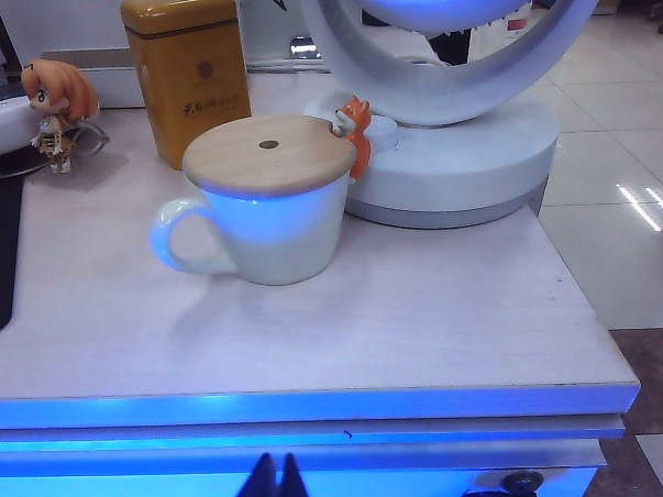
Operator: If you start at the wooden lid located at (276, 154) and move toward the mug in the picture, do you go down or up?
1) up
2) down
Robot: 2) down
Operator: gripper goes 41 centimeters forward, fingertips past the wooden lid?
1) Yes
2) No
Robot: 1) Yes
